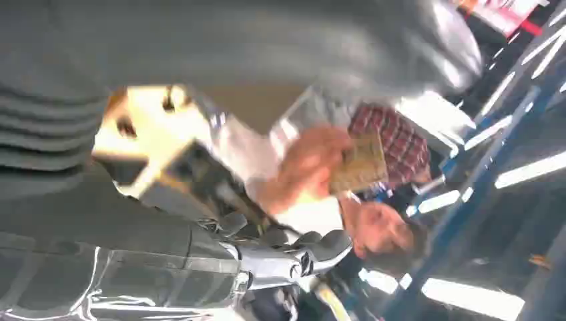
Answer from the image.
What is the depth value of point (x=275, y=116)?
It's roughly 37.5 centimetres from the lens.
